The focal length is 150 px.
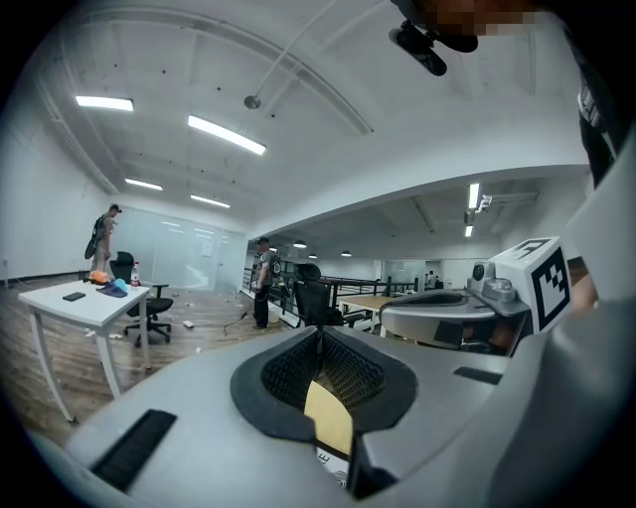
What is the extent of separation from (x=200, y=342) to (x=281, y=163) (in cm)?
404.6

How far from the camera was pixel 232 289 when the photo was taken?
521.9cm

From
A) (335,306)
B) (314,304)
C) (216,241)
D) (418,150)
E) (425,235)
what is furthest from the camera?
(425,235)

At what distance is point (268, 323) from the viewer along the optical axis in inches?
106.53

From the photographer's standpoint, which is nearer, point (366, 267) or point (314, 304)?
point (314, 304)

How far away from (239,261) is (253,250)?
88.3 cm

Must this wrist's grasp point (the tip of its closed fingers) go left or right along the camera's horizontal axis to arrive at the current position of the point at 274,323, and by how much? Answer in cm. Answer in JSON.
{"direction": "left", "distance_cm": 87.5}

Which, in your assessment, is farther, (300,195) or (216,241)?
(216,241)

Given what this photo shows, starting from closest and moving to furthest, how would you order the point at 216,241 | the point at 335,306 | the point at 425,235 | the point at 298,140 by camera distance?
the point at 335,306, the point at 298,140, the point at 216,241, the point at 425,235

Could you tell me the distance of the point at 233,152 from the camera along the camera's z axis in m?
2.993

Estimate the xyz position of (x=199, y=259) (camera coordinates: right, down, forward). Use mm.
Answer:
(-4218, 199, 4503)

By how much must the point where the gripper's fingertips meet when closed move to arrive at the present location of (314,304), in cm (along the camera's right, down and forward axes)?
(-4.1, 37.9, 113.7)

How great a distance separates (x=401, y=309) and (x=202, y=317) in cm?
343.5

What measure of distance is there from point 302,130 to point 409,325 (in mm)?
3366

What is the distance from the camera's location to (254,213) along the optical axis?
5.709m

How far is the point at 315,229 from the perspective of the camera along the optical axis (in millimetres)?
5792

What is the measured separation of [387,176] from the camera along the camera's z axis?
177.4 centimetres

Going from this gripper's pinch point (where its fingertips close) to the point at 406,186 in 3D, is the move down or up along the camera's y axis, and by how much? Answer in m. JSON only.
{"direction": "up", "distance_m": 0.873}

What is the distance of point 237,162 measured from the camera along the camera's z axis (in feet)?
11.056

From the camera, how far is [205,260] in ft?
15.257

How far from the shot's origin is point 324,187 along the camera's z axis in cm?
268.7

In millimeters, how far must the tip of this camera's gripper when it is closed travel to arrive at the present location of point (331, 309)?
1600

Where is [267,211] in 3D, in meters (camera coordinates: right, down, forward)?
(-1.638, -1.368, 4.629)

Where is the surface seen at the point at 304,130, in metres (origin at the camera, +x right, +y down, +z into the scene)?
(-0.264, -2.372, 2.391)

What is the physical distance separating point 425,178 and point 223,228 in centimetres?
617.7

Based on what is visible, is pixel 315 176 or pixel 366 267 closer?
pixel 315 176

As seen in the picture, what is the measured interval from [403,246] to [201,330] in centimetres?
736.3
